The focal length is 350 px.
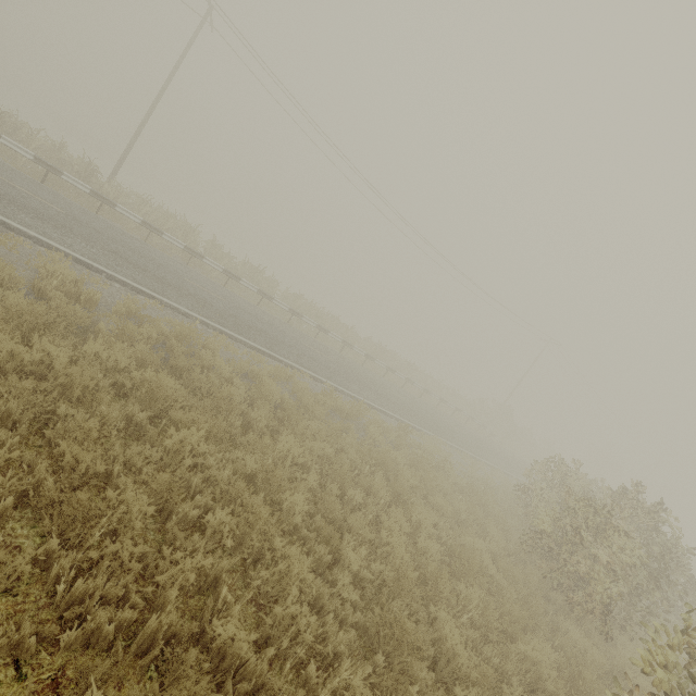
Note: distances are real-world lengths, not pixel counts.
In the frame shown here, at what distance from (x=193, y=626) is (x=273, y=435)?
15.9ft

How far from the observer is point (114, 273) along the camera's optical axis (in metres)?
9.81

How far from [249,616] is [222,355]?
6.97 m

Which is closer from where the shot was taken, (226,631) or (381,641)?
(226,631)

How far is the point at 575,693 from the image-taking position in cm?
564

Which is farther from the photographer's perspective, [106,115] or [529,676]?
[106,115]

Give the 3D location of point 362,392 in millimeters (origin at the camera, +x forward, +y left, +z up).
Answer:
(15562, -657, -1970)

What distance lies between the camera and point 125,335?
6883 millimetres

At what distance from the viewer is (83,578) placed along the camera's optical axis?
3223 mm

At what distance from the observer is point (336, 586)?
15.8 ft

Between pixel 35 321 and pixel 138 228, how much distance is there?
14.9 metres

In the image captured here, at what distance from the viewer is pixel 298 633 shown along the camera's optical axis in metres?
3.75

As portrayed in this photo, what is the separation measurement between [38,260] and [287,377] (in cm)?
666

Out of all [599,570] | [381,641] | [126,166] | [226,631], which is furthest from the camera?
[126,166]

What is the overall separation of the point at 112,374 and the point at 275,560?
4105 millimetres

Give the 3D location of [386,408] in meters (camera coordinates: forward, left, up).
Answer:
(15.76, -1.75, -2.73)

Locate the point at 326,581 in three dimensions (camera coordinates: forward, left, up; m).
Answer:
(4.87, 0.30, -3.27)

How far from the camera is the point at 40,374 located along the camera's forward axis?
504 cm

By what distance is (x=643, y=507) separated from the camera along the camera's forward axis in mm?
11023

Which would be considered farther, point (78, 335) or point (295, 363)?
point (295, 363)

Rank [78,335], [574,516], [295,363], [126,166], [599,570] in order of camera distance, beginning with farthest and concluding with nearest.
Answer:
[126,166], [295,363], [574,516], [599,570], [78,335]

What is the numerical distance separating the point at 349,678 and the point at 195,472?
320cm
